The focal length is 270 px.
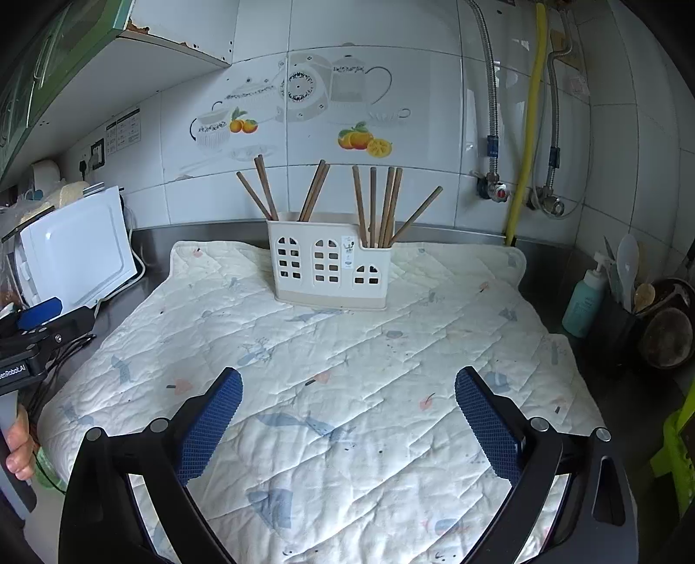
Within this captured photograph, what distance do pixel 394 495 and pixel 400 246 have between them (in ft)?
1.34

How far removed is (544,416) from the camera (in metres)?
0.23

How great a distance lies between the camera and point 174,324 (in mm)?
383

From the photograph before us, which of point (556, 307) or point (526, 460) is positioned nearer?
point (526, 460)

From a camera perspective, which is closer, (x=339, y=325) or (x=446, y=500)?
(x=446, y=500)

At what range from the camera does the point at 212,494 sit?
0.542 ft

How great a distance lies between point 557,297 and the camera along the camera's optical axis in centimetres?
47.9

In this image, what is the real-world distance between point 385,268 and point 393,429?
0.780 ft

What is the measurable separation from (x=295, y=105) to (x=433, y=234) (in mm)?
364

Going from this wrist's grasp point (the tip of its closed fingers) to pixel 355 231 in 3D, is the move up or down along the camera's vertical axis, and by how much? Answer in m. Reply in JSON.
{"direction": "up", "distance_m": 0.127}

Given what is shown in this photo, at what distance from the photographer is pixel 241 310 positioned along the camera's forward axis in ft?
1.39

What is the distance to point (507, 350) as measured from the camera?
332 mm

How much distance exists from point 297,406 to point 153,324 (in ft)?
1.02

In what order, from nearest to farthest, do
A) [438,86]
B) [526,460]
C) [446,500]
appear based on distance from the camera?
[526,460] < [446,500] < [438,86]

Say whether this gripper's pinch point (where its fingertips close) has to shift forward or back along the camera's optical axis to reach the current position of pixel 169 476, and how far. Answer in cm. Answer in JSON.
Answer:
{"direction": "back", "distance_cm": 8.6}

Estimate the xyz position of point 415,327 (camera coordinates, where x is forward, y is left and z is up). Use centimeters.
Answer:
(39.2, -10.3, -4.8)

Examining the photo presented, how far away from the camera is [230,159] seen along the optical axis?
465 millimetres

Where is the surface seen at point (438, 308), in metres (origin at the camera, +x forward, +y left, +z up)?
(0.435, -0.155, -0.023)

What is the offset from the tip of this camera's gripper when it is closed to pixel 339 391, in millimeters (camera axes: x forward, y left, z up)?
(157, 9, -71)

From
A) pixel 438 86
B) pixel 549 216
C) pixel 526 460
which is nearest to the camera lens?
pixel 526 460

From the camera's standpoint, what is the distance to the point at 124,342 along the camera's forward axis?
0.33m

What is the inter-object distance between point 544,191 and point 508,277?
0.643ft

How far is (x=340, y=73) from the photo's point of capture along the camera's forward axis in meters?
0.36

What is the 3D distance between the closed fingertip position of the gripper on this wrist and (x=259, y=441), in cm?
16.7

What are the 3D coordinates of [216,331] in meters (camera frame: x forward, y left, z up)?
(0.371, 0.198, -0.055)

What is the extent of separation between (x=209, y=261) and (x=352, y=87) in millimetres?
467

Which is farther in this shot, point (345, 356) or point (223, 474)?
point (345, 356)
